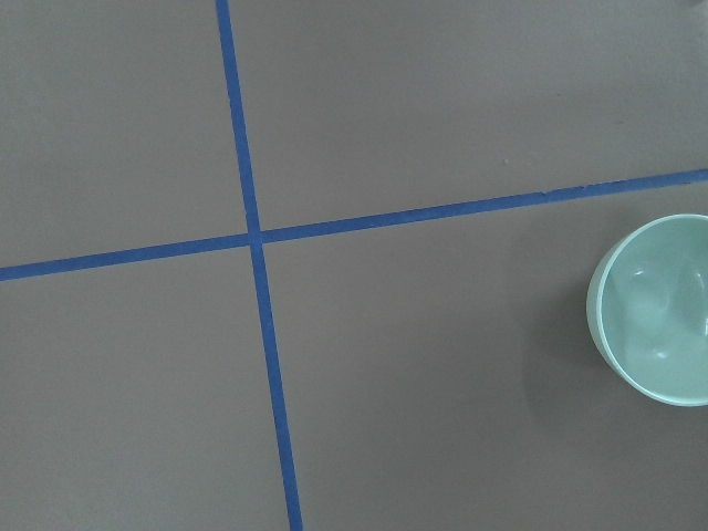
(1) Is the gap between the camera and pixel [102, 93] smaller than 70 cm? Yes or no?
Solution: yes
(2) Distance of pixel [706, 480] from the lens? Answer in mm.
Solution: 416 mm
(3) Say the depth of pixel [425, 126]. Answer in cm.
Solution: 41.3 cm
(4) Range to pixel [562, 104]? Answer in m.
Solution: 0.418 m
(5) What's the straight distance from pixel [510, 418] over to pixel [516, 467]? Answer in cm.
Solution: 3.9 cm
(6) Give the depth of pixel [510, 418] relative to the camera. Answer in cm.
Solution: 41.0 cm
